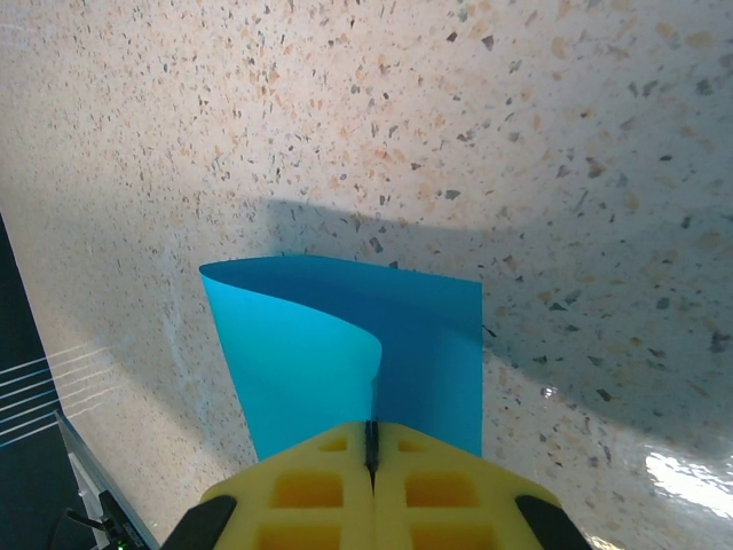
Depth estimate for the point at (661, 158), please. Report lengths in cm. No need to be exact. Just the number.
7
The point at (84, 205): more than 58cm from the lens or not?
no
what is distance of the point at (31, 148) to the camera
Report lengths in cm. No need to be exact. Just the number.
35
